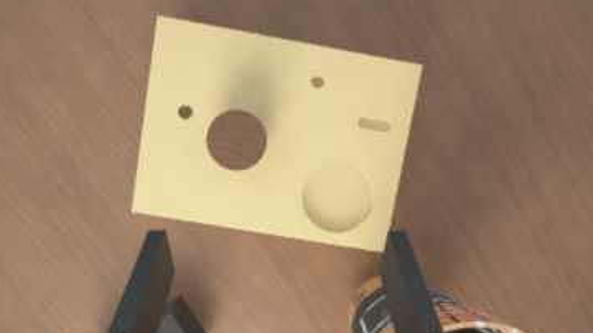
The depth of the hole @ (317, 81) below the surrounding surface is 0.2 inches.
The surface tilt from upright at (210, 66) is 90 deg.
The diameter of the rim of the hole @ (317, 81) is 0.3 inches.
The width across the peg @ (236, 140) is 1.3 inches.
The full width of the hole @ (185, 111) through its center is 0.3 inches.
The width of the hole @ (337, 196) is 1.8 inches.
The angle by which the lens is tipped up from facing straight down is 5 deg.
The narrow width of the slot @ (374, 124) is 0.3 inches.
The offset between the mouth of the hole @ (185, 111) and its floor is 0.4 inches.
